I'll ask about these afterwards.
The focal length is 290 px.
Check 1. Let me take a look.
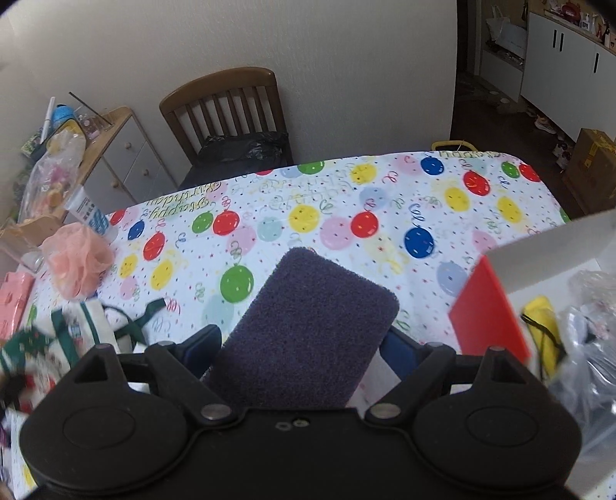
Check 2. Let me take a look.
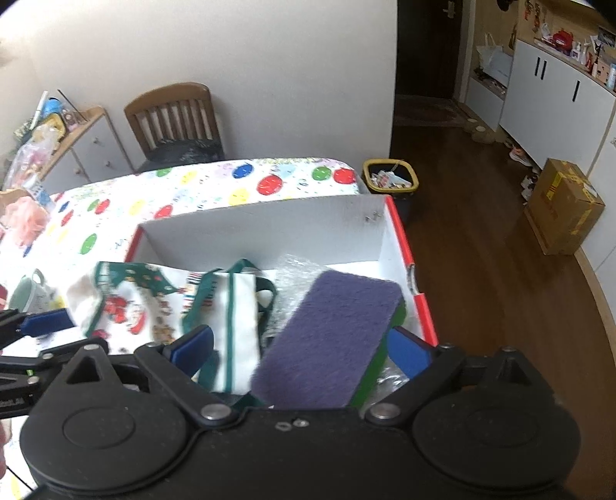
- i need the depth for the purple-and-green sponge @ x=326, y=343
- 180 mm from the camera.
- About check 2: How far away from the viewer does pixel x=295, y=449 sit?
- I'd estimate 46 mm.
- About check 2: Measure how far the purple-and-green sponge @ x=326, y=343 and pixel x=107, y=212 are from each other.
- About 543 mm apart.
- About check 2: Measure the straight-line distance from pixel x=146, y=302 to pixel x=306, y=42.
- Roughly 1086 mm in a straight line.
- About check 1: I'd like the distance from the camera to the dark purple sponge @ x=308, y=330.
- Its depth is about 122 mm.
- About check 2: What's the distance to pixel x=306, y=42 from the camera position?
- Roughly 852 mm.
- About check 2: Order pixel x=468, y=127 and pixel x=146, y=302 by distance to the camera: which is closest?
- Pixel x=146, y=302, I think.
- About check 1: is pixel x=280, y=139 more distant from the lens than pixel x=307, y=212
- Yes
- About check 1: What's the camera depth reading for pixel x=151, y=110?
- 899 mm.
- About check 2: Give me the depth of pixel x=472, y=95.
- Pixel x=472, y=95 sits about 2033 mm away.
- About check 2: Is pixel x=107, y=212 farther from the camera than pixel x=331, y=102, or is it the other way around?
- Pixel x=331, y=102, I'd say.
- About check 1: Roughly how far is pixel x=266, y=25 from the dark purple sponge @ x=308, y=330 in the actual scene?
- About 1016 mm apart.
